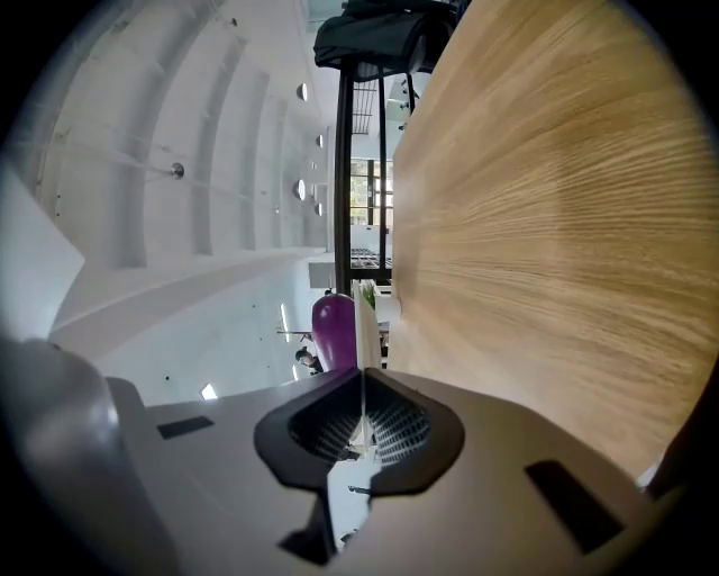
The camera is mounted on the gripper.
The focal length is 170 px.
Using depth, how far is the point at (236, 360) from the point at (275, 299)?
A: 2.43 m
B: 4.35 m
A
is the camera less than 9 m away from the point at (275, 299)
A: No
B: Yes
B
how much further is the point at (319, 284) than the point at (226, 336) from the cam
A: 0.64 m
B: 5.25 m
C: 2.60 m
D: 1.29 m
C
what depth is the point at (265, 204) at
A: 3.06 m
B: 7.14 m
C: 2.00 m
D: 4.67 m
D
From the camera's viewpoint, is the point at (347, 154) closer in than the point at (205, 295)?
A: Yes
B: No
A
Find the distance between the point at (236, 360) and the camera.
A: 2.38 m
B: 3.36 m
B
